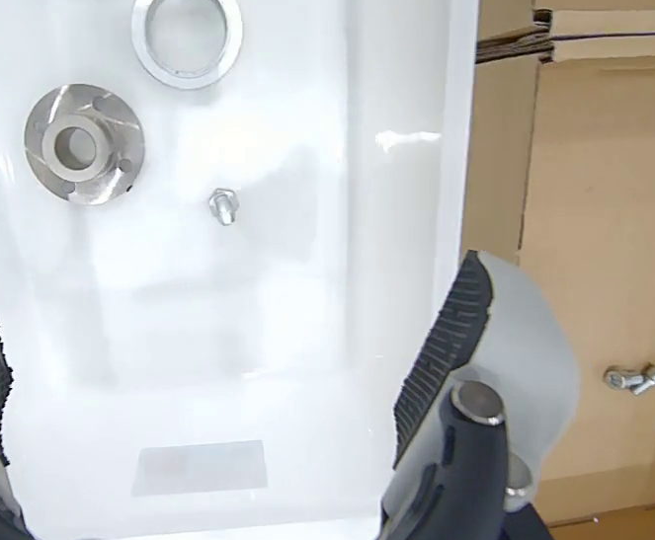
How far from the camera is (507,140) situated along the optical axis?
0.675 ft

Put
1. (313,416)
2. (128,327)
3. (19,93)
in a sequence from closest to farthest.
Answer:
(19,93)
(128,327)
(313,416)

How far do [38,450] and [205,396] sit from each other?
0.111 metres

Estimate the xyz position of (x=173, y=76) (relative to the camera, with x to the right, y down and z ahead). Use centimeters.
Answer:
(-7.0, -8.7, 20.3)

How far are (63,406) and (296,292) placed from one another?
153mm

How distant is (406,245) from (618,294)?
5.51 inches

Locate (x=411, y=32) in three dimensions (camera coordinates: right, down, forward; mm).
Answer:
(38, -113, 232)

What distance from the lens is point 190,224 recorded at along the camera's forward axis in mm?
238

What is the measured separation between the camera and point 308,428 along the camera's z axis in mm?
296

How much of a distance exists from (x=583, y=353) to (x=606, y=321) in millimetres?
24

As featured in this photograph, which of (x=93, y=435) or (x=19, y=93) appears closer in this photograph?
(x=19, y=93)

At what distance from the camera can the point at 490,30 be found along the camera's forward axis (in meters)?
0.201

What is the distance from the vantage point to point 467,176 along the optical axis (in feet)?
0.778

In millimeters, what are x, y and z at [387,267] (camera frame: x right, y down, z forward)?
(30, -1, 270)

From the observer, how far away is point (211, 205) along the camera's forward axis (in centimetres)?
23.5

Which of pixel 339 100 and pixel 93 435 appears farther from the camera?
pixel 93 435

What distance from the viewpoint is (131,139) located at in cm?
21.5

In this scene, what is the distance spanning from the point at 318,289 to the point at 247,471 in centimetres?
10.2

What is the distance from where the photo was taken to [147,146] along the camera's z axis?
221 mm

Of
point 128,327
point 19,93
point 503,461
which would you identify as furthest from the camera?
point 128,327

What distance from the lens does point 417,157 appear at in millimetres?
253

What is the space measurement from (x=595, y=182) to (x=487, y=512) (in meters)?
0.254

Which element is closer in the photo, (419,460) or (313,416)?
(419,460)
